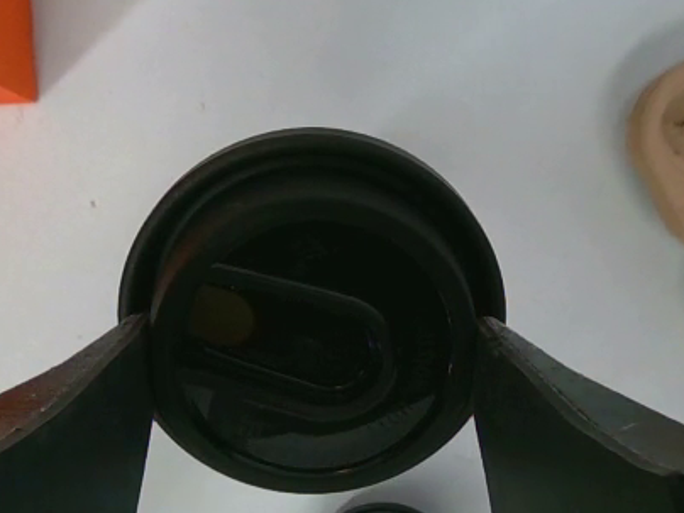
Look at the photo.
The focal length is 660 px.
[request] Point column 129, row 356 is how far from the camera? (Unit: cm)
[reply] 12.1
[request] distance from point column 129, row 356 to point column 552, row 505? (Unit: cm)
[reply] 7.6
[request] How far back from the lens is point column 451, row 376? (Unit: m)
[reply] 0.151
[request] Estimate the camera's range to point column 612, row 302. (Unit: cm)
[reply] 40.4
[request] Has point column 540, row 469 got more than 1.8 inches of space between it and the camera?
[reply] yes
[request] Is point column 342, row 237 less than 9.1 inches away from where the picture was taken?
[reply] yes
